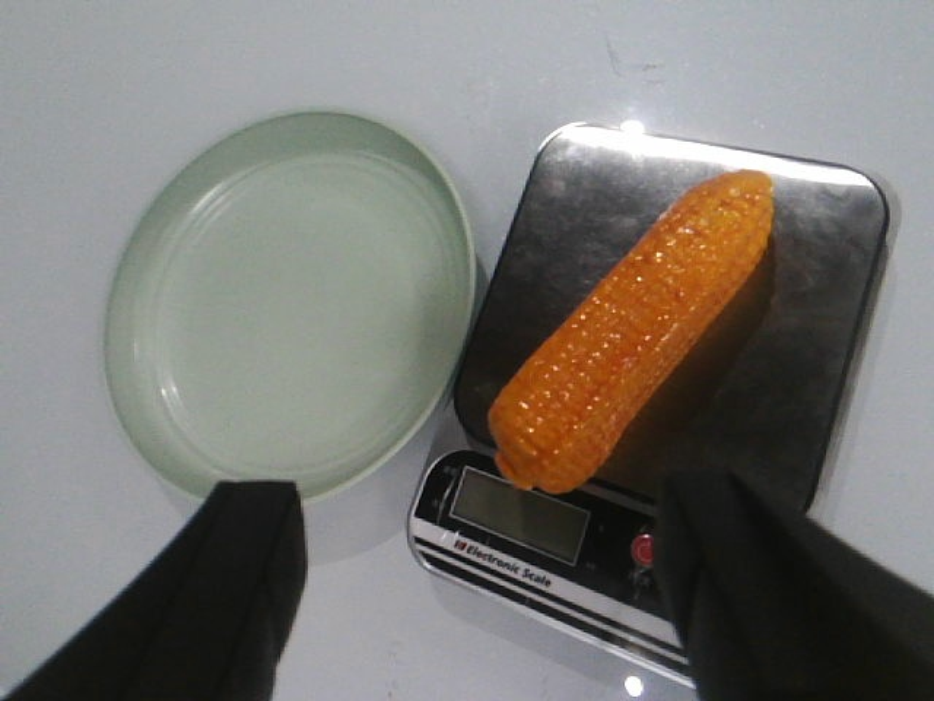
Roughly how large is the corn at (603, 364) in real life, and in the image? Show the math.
Physical size: about 13.5 cm
Edge pixels: (509, 478), (762, 174)
Size in the image = sqrt((762 - 509)^2 + (478 - 174)^2) = 396 px
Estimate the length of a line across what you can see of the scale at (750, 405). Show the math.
Physical size: about 19.6 cm
Edge pixels: (567, 631), (734, 149)
Size in the image = sqrt((734 - 567)^2 + (631 - 149)^2) = 510 px
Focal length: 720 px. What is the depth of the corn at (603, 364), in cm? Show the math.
Distance = focal length * physical size / size in the image = 720 * 13.5 / 396 = 24.5 cm
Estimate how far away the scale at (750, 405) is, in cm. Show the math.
Distance = focal length * physical size / size in the image = 720 * 19.6 / 510 = 27.7 cm
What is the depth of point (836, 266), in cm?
26.1
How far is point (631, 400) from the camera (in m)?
0.24
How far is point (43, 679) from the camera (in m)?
0.07
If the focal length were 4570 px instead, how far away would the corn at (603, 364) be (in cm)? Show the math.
Distance = focal length * physical size / size in the image = 4570 * 13.5 / 396 = 155.8 cm
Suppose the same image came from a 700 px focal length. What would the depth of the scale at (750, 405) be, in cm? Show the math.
Distance = focal length * physical size / size in the image = 700 * 19.6 / 510 = 26.9 cm
